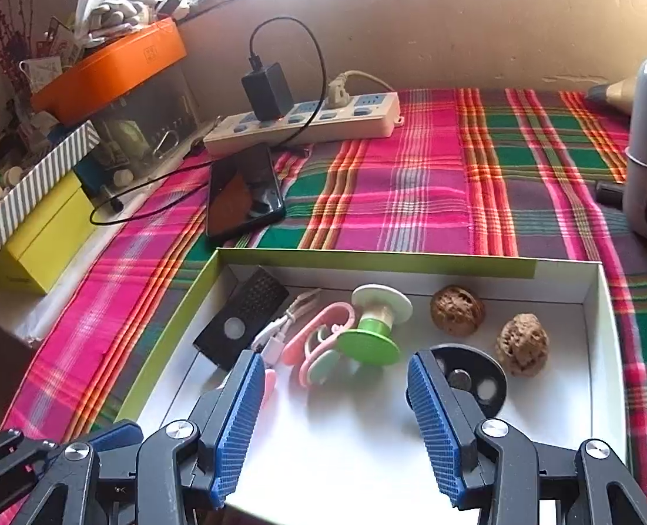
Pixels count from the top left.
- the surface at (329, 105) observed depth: 0.40 meters
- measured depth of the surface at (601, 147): 0.27 meters
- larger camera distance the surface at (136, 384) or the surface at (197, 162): the surface at (197, 162)
